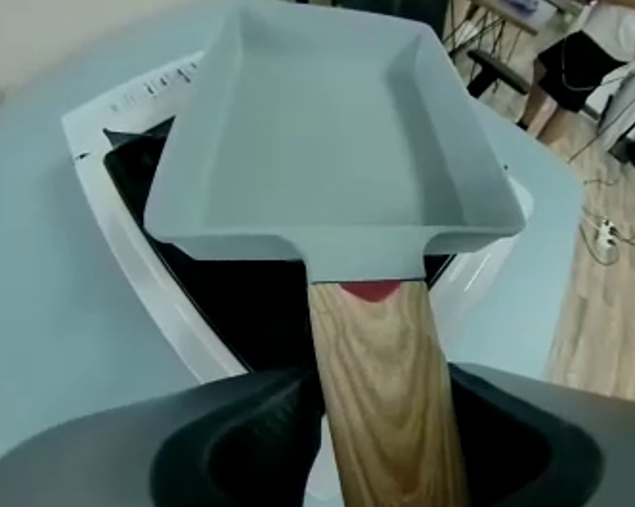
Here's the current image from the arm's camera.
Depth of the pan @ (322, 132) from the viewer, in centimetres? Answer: ~14.9 centimetres
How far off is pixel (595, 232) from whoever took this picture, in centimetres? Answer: ~121.7 centimetres
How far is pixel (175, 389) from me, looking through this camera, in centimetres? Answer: ~21.3 centimetres
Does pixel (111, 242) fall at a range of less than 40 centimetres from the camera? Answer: Yes
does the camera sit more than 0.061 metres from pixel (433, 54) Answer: Yes
